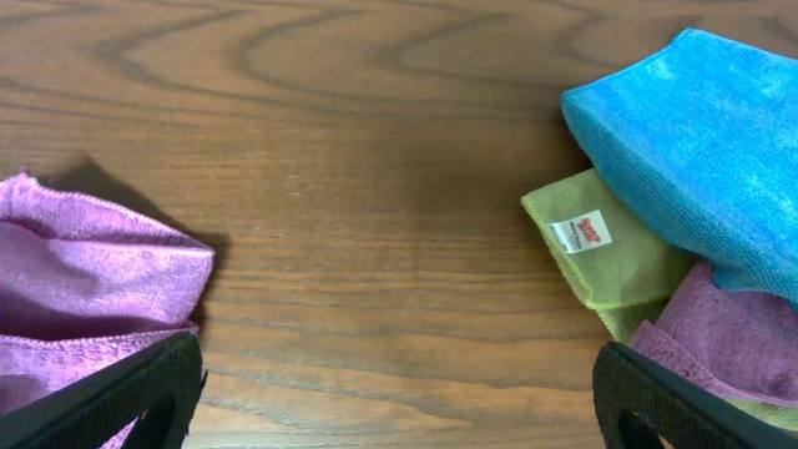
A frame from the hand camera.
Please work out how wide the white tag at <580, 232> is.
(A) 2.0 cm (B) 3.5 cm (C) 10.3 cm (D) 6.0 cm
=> (A)
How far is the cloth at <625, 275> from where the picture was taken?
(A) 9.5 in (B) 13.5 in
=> (A)
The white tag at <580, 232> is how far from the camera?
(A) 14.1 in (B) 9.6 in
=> (B)
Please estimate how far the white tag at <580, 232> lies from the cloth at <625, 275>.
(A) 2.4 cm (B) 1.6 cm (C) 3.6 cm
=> (C)
